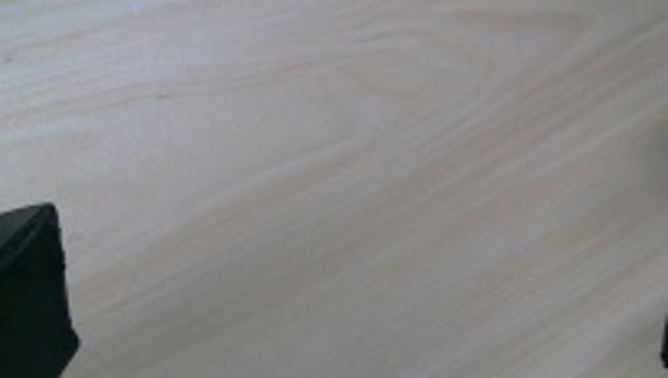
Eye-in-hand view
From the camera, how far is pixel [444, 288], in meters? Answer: 0.26
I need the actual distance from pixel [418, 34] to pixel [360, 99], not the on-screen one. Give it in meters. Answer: 0.04
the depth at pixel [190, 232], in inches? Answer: 9
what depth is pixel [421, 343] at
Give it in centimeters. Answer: 25
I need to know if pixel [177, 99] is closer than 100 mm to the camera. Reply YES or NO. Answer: NO
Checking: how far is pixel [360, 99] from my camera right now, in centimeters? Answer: 25
